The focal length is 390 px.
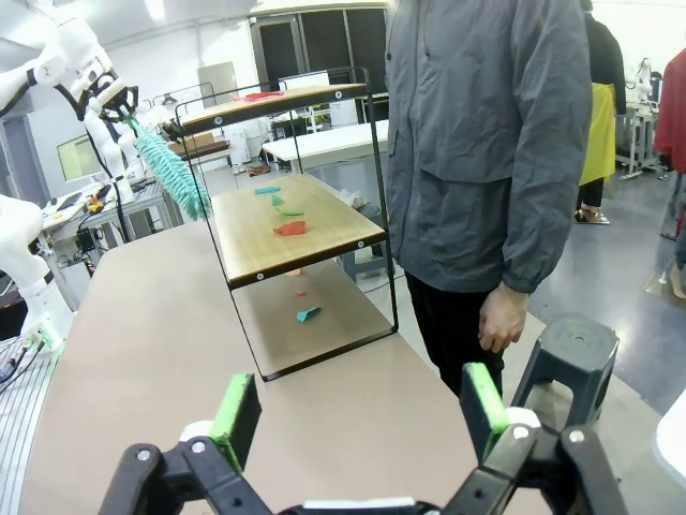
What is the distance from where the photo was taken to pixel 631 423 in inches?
40.49

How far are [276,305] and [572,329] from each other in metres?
0.92

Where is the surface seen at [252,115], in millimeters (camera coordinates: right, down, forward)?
(-92, -151, 360)

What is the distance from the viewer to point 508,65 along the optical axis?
1.533ft

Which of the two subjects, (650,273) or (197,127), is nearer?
(197,127)

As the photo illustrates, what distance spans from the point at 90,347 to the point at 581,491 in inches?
30.85

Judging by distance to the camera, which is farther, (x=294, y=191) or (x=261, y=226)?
(x=294, y=191)

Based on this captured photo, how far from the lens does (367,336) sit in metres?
0.56

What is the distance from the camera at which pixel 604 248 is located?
2.12m

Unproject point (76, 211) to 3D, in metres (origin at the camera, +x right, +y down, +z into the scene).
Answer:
(-1.710, -0.347, 2.041)

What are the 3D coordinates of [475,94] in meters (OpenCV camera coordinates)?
(0.194, -0.252, 0.508)

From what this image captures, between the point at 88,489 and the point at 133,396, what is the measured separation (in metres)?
0.17

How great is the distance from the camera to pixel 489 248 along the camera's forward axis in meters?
0.61

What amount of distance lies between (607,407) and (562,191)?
1139 millimetres

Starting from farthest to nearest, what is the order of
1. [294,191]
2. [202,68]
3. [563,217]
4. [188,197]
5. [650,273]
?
[202,68] > [650,273] > [188,197] > [294,191] > [563,217]

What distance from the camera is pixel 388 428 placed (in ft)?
1.34

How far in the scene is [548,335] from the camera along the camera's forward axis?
1.03 meters

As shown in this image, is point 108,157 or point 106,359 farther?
point 108,157

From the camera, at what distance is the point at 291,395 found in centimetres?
47.4

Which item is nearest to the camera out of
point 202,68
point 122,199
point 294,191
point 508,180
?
point 508,180

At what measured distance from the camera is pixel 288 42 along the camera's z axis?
6.34 meters

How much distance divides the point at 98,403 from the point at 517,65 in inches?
31.10

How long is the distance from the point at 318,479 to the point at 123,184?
7.624ft
